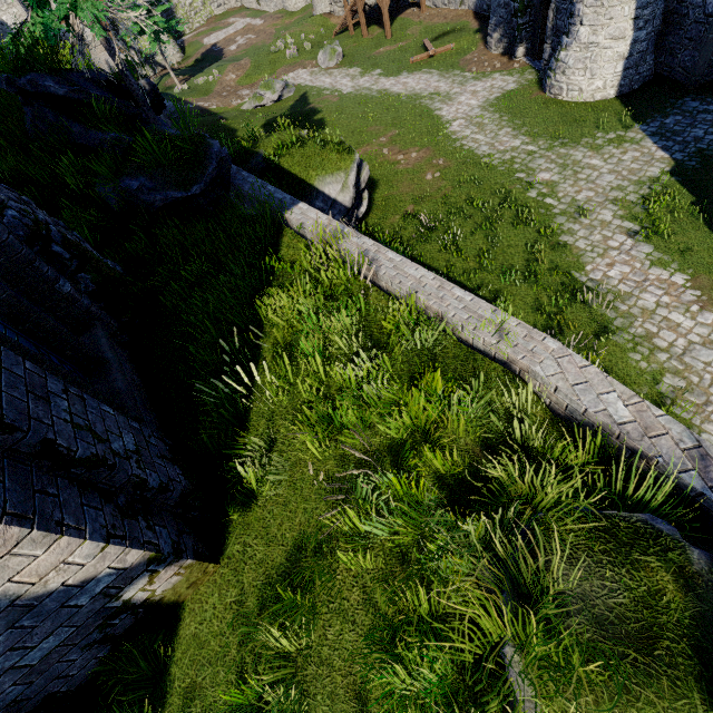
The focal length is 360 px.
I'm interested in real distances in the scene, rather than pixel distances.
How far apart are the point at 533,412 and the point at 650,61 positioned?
20.4 meters

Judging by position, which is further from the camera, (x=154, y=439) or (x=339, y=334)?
(x=339, y=334)

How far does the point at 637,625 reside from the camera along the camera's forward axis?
2.44 metres

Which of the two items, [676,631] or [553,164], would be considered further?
[553,164]

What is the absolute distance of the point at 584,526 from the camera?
2.80m

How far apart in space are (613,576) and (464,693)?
1.47m

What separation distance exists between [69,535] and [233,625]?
195 centimetres

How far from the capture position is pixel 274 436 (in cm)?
459

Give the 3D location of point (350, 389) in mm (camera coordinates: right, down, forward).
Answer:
(-78, 419, 4547)

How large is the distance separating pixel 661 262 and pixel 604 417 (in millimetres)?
9716

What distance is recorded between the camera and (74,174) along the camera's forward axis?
800cm

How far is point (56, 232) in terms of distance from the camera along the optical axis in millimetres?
5660

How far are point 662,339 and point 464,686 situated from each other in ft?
32.2

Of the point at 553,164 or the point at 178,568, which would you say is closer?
the point at 178,568

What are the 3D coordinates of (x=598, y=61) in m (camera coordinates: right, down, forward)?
(10.31, -12.53, 15.16)

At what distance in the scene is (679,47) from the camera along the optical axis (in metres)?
14.9

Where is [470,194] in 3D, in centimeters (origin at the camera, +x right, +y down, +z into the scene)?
(466, -662, 1456)

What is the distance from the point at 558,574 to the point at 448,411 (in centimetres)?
176

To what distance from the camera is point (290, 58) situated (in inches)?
1267

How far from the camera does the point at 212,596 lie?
12.0 ft

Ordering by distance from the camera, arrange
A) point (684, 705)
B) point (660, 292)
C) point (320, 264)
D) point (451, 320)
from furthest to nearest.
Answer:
point (660, 292), point (320, 264), point (451, 320), point (684, 705)

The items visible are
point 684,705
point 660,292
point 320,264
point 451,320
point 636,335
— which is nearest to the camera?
point 684,705

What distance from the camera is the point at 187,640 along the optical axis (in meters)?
3.48
